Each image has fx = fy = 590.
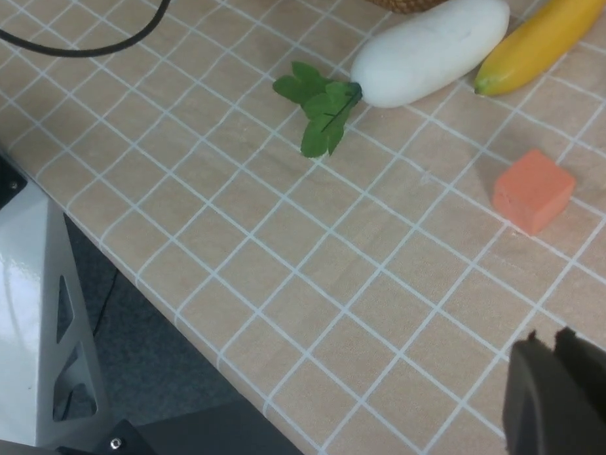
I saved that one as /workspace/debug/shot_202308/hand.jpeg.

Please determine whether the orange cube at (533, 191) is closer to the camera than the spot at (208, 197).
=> yes
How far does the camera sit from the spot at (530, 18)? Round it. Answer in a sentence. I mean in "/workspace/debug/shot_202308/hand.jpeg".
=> Looking through the camera, the spot at (530, 18) is about 45 cm away.
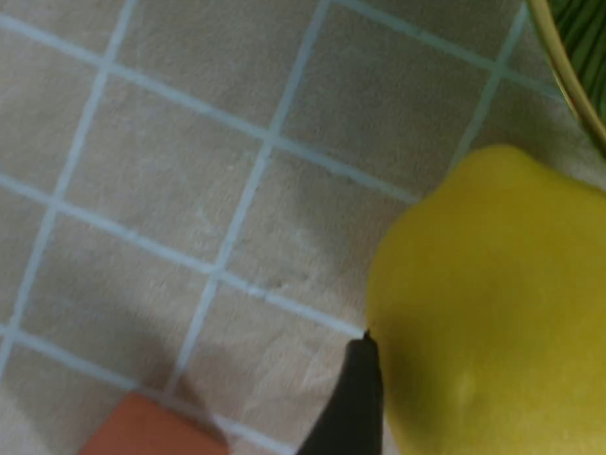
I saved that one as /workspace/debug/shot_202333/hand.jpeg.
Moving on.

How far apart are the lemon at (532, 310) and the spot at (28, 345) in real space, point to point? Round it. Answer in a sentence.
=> distance from the lemon at (532, 310) to the spot at (28, 345) is roughly 14 cm
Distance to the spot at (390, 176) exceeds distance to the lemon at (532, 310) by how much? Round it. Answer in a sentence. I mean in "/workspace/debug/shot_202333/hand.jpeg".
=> The front-to-back separation from the lemon at (532, 310) back to the spot at (390, 176) is 6 cm.
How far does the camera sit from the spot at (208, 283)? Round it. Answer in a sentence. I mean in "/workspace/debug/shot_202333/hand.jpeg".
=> Seen from the camera, the spot at (208, 283) lies at a depth of 17 cm.
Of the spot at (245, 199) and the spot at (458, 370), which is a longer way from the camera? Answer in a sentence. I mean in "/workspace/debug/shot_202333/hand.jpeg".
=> In terms of distance to the camera, between the spot at (245, 199) and the spot at (458, 370) the larger belongs to the spot at (245, 199).
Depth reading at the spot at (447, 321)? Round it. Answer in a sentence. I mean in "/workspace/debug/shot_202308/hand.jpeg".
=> The camera sees the spot at (447, 321) at a depth of 39 cm.
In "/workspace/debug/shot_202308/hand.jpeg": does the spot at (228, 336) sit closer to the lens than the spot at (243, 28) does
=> yes
